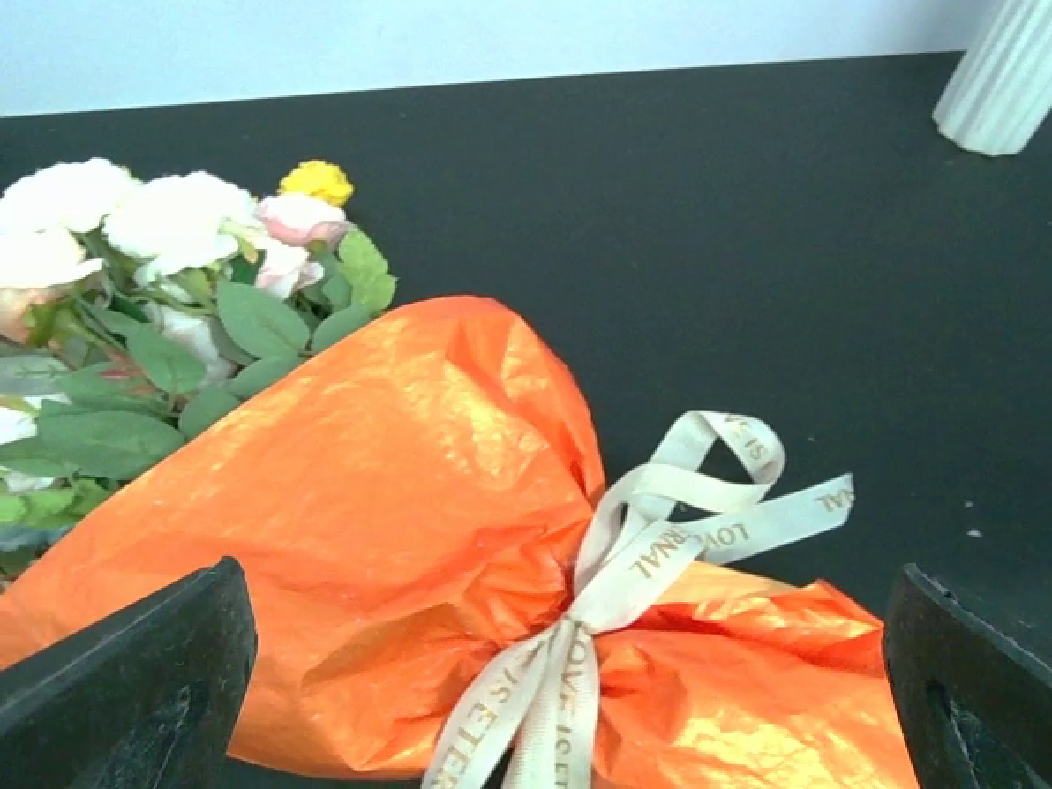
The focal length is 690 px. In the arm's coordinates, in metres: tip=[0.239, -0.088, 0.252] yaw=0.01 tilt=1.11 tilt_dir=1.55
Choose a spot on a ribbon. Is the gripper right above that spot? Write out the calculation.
Ribbon: pixel (535, 696)
Spot straight below the gripper: below the picture
Offset right in the picture ~ -0.003 m
Offset up in the picture ~ 0.030 m
Picture right, in the arm's axes = (cos(yaw), sin(yaw)) = (cos(0.01), sin(0.01)) = (1.000, 0.010)
Picture up, in the arm's axes = (-sin(yaw), cos(yaw)) = (-0.010, 1.000)
Move = offset right * picture right + offset up * picture up = -0.003 * (1.000, 0.010) + 0.030 * (-0.010, 1.000) = (-0.003, 0.030) m
Target = tip + move = (0.239, -0.088) + (-0.003, 0.030) = (0.236, -0.058) m
Length of the move = sqrt((-0.003)**2 + 0.030**2) = 0.030 m
Lined up (within 0.02 m)? 0.030 >= 0.02, so no
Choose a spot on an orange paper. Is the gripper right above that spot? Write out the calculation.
Orange paper: pixel (401, 493)
Spot straight below the gripper: below the picture
Offset right in the picture ~ -0.061 m
Offset up in the picture ~ 0.102 m
Picture right, in the arm's axes = (cos(yaw), sin(yaw)) = (cos(0.01), sin(0.01)) = (1.000, 0.010)
Picture up, in the arm's axes = (-sin(yaw), cos(yaw)) = (-0.010, 1.000)
Move = offset right * picture right + offset up * picture up = -0.061 * (1.000, 0.010) + 0.102 * (-0.010, 1.000) = (-0.062, 0.101) m
Target = tip + move = (0.239, -0.088) + (-0.062, 0.101) = (0.177, 0.013) m
Length of the move = sqrt((-0.062)**2 + 0.101**2) = 0.119 m
Lined up (within 0.02 m)? 0.119 >= 0.02, so no
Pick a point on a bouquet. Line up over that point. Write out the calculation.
Bouquet: pixel (163, 299)
Spot straight below the gripper: below the picture
Offset right in the picture ~ -0.193 m
Offset up in the picture ~ 0.200 m
Picture right, in the arm's axes = (cos(yaw), sin(yaw)) = (cos(0.01), sin(0.01)) = (1.000, 0.010)
Picture up, in the arm's axes = (-sin(yaw), cos(yaw)) = (-0.010, 1.000)
Move = offset right * picture right + offset up * picture up = -0.193 * (1.000, 0.010) + 0.200 * (-0.010, 1.000) = (-0.195, 0.198) m
Target = tip + move = (0.239, -0.088) + (-0.195, 0.198) = (0.044, 0.110) m
Length of the move = sqrt((-0.195)**2 + 0.198**2) = 0.278 m
Lined up before the move (within 0.02 m)? 0.278 >= 0.02, so no
